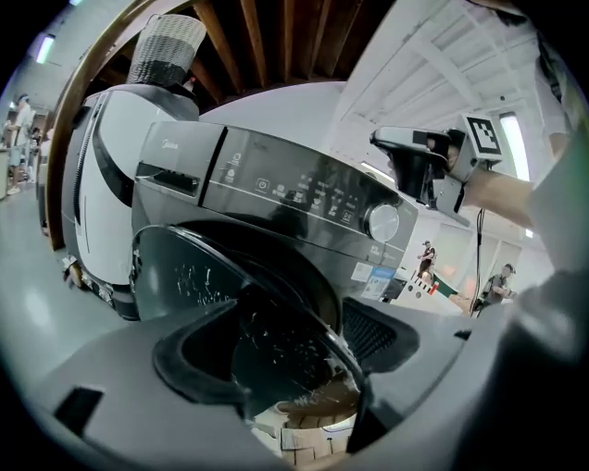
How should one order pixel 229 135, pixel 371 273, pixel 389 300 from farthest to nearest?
pixel 389 300 > pixel 371 273 > pixel 229 135

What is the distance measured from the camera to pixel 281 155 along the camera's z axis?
18.3 centimetres

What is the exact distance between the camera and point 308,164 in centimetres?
18.8

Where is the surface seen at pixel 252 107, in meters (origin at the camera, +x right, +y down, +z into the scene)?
(-0.490, -1.504, 1.255)

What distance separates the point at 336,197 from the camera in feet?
0.66

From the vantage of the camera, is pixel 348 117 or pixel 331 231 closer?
pixel 331 231

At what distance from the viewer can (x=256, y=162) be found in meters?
0.18

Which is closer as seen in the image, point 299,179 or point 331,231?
point 299,179

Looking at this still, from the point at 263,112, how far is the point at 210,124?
171.6 centimetres

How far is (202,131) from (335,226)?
10.22 inches

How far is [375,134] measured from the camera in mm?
162

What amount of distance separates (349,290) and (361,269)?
0.04 metres

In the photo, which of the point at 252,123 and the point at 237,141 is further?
the point at 252,123

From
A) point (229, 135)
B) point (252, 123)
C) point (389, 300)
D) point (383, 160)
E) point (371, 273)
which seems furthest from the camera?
point (383, 160)

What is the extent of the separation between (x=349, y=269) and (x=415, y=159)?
203 millimetres

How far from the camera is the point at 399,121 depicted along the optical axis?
1.56 metres

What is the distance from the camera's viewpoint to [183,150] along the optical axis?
168mm

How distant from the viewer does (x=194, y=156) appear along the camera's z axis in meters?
0.17

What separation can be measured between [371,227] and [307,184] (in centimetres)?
11.9

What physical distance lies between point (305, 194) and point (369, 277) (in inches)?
7.53

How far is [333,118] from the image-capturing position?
4.703ft

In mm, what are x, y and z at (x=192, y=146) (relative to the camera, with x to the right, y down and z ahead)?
(-161, -141, 168)

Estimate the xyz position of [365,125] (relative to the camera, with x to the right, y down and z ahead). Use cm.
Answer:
(129.9, -200.9, 199.4)
